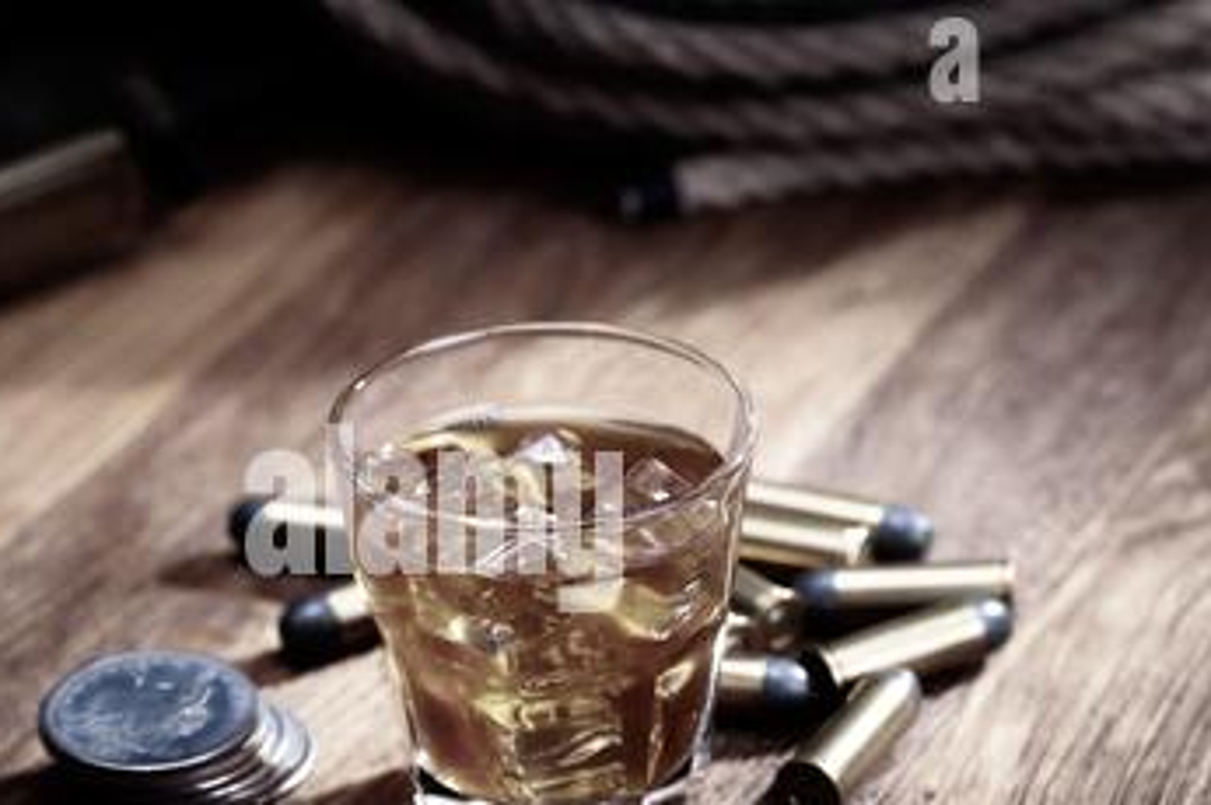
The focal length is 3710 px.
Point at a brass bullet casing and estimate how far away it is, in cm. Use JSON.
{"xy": [904, 586], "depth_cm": 71.6}
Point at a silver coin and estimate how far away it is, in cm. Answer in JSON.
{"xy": [148, 715], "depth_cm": 67.7}
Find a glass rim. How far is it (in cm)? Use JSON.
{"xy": [544, 330], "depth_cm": 66.9}
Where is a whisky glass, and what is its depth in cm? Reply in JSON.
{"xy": [547, 575], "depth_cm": 61.7}
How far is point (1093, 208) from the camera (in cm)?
89.6
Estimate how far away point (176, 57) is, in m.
0.925
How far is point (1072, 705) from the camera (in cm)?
69.4
